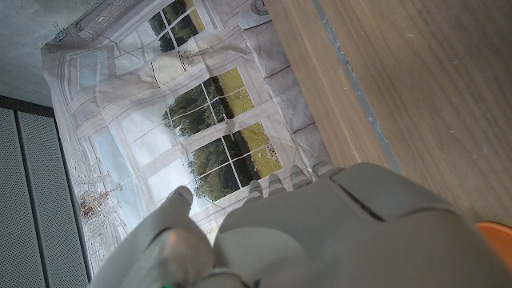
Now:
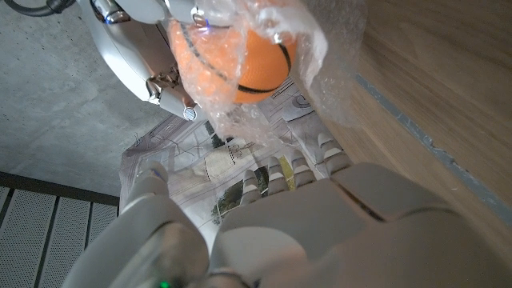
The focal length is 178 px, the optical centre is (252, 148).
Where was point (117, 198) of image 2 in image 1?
[49, 108]
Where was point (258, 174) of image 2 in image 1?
[209, 83]
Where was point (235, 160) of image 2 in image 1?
[186, 67]
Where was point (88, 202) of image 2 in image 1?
[10, 110]
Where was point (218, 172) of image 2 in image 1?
[167, 79]
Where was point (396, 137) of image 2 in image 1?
[321, 44]
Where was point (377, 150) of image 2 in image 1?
[310, 60]
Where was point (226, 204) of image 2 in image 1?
[177, 110]
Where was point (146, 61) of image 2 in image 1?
out of view
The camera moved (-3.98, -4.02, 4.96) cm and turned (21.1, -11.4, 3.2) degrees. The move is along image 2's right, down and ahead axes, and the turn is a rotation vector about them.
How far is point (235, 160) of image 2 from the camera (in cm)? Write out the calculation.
Match in image 1: (186, 67)
Lens distortion: small, but non-square pixels can throw off triangulation
Depth by eye ≈ 62.3 cm
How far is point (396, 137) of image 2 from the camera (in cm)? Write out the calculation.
Match in image 1: (321, 44)
Lens distortion: small, but non-square pixels can throw off triangulation
Depth by eye ≈ 26.5 cm
